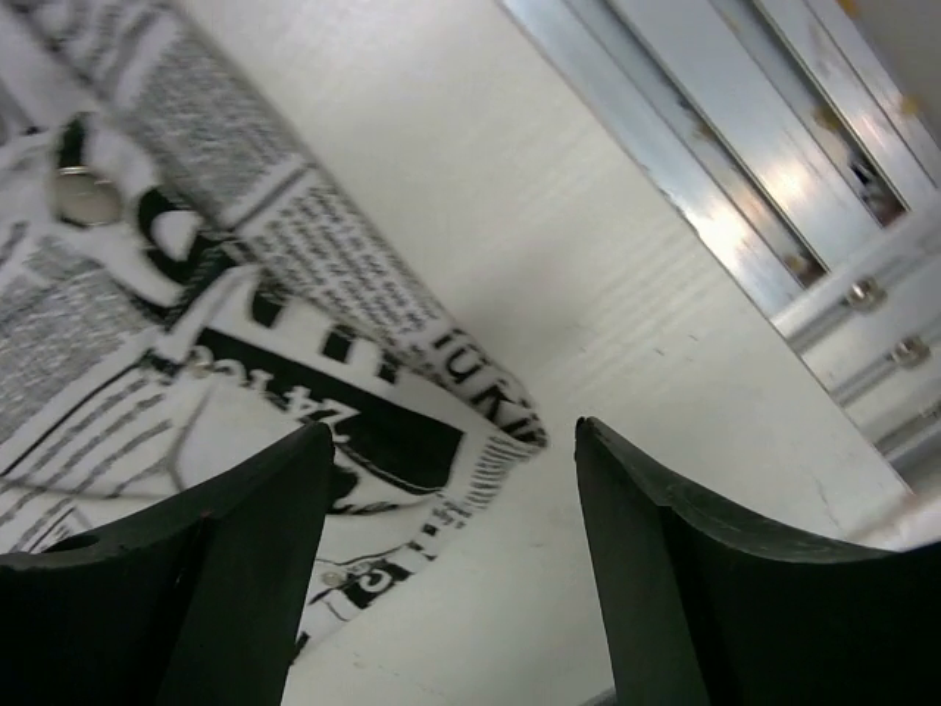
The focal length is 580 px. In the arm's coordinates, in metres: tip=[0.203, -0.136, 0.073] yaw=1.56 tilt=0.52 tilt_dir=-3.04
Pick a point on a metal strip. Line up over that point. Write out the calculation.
Metal strip: at (684, 33)
Where the gripper would land: (468, 360)
Error right in the picture ≈ 0.062 m
Error up in the picture ≈ 0.099 m
Picture right, in the arm's axes = (cos(yaw), sin(yaw)) = (cos(1.56), sin(1.56)) = (0.011, 1.000)
Picture up, in the arm's axes = (-sin(yaw), cos(yaw)) = (-1.000, 0.011)
Move = error right × picture right + error up × picture up = 0.062 × (0.011, 1.000) + 0.099 × (-1.000, 0.011) = (-0.098, 0.063) m
Goal = tip + move = (0.203, -0.136) + (-0.098, 0.063) = (0.105, -0.073) m
Distance to move = √((-0.098)² + 0.063²) = 0.117 m
Lined up before moving (within 0.02 m)? 0.117 ≥ 0.02, so no
